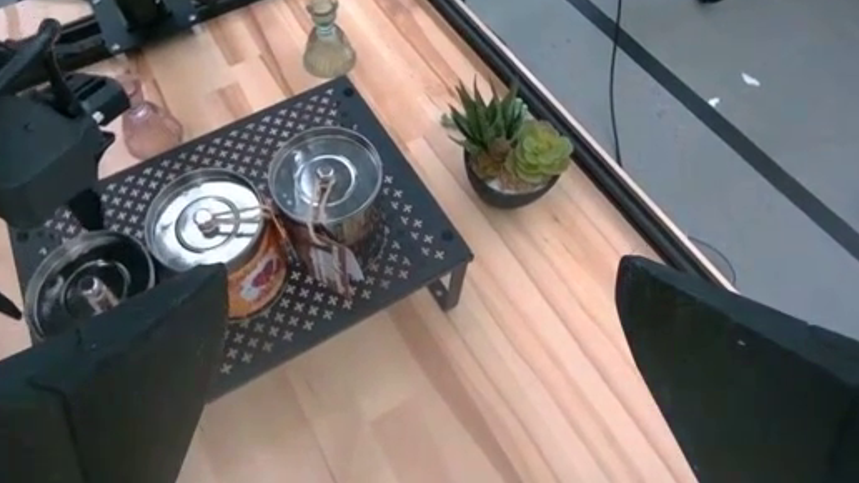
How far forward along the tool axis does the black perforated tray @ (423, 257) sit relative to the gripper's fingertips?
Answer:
~279 mm
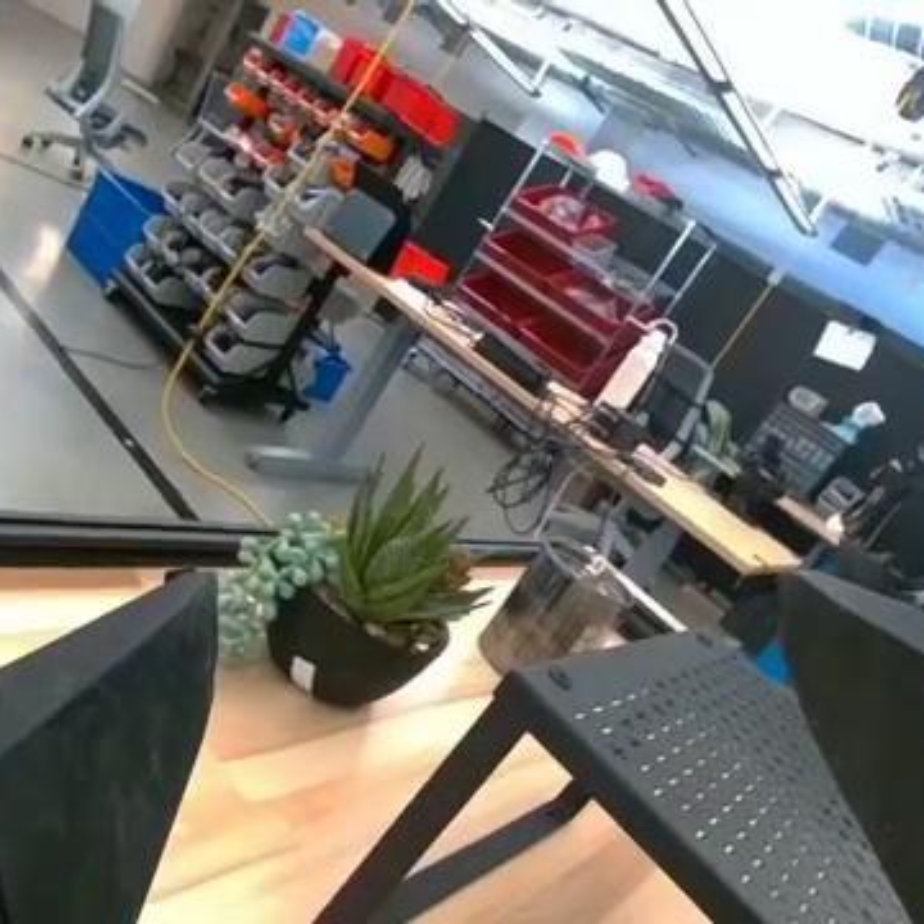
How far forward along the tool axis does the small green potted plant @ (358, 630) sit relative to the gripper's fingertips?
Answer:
~266 mm
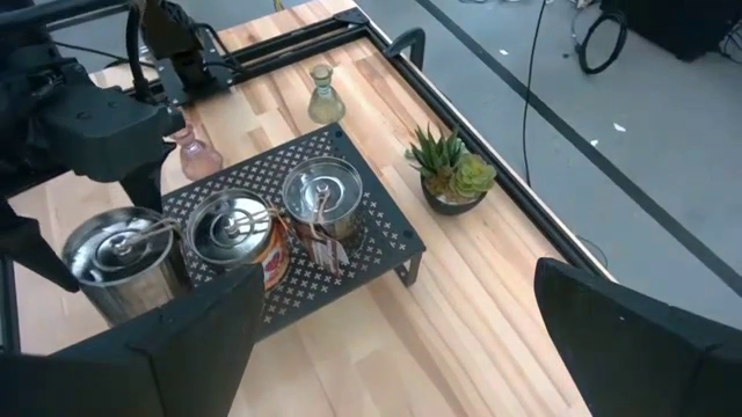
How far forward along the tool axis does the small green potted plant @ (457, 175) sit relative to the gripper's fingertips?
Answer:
~422 mm
